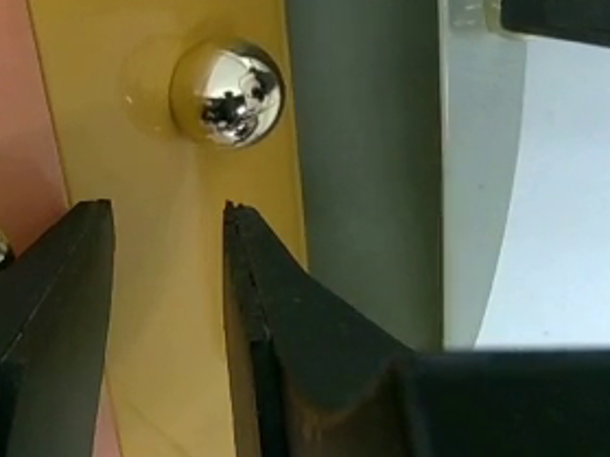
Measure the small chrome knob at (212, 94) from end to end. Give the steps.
Physical span ≈ 2.2 cm
Edges: (171, 94), (285, 94)
Apparent span = 285 − 171 = 114 px
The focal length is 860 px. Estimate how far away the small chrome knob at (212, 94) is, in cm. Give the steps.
Depth = focal length × physical span ÷ apparent span = 860 × 2.2 ÷ 114 = 16.6 cm
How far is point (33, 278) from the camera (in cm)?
10.4
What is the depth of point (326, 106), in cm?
20.0
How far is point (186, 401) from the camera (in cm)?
18.5
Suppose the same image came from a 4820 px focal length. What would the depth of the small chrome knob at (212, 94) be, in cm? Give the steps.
Depth = focal length × physical span ÷ apparent span = 4820 × 2.2 ÷ 114 = 93.0 cm
